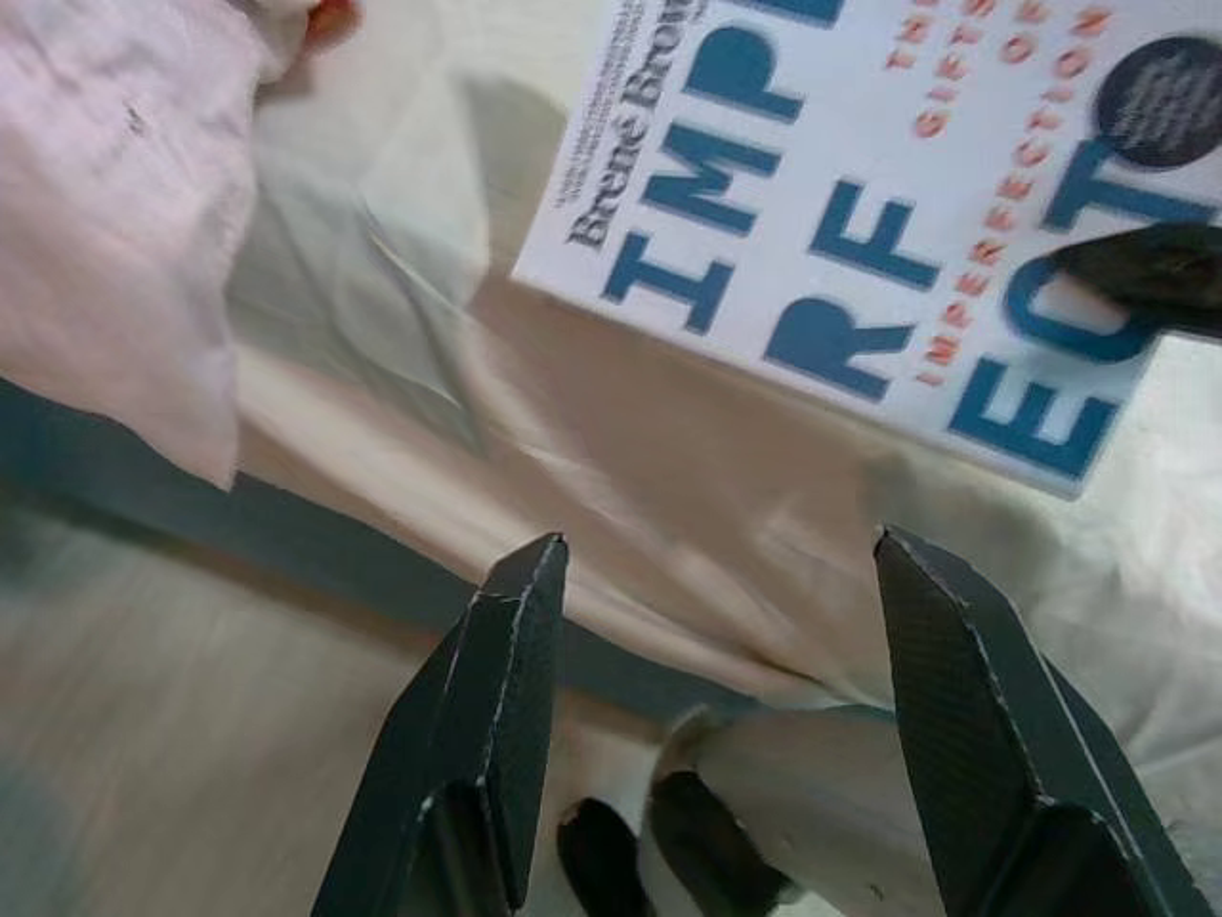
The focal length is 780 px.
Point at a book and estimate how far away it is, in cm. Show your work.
Position in the image: (825, 195)
Endpoints: (602, 38), (1102, 234)
Apparent size = sqrt((1102 - 602)**2 + (234 - 38)**2) = 537 px
Real size ~ 17.2 cm
Distance from the camera = focal length * real size / apparent size = 780 * 17.2 / 537 = 25.0 cm
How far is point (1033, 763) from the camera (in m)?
0.071
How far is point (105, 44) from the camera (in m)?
0.190
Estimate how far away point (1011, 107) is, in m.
0.234
